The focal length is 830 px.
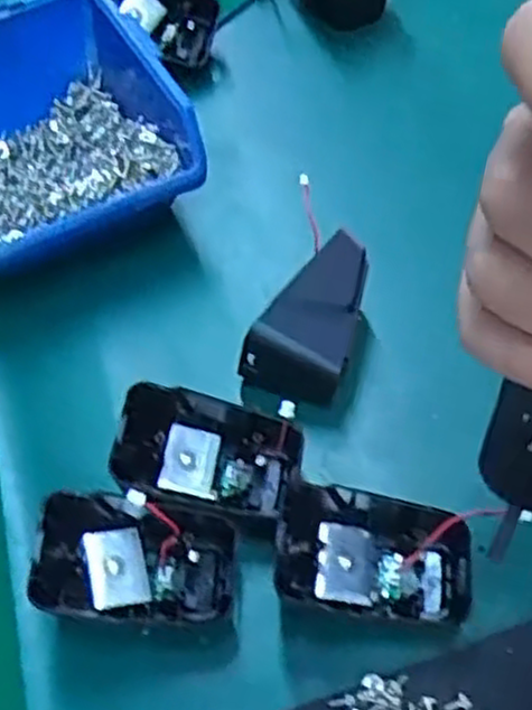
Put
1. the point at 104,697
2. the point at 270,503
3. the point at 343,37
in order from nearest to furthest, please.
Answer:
the point at 104,697 → the point at 270,503 → the point at 343,37

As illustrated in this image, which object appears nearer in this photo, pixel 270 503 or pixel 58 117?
pixel 270 503

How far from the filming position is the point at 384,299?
379 mm

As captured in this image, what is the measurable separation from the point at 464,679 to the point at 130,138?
0.273 metres

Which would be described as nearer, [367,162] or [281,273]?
[281,273]

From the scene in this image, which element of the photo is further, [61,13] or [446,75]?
[446,75]

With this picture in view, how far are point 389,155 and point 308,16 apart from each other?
0.109 m

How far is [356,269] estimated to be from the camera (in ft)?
1.124

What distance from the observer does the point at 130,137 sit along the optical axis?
392 millimetres

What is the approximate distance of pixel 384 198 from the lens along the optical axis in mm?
420

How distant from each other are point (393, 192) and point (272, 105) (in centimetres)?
8.3

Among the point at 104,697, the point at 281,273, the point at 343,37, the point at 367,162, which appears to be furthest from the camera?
the point at 343,37

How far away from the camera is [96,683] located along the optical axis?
11.07 inches

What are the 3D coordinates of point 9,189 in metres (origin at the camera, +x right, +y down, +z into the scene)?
(-0.123, -0.079, 0.413)

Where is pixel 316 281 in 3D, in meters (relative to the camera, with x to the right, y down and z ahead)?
(0.020, -0.028, 0.332)

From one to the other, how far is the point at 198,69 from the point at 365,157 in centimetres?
10.4

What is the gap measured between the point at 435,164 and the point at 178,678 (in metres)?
0.283

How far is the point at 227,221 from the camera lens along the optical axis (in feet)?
1.342

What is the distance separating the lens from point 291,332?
0.322 metres

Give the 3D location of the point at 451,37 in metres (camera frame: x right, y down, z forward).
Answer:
(0.102, -0.173, 0.474)

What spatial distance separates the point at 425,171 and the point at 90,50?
0.176 meters

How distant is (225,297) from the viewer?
38.8 centimetres

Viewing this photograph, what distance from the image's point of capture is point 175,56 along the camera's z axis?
1.521ft
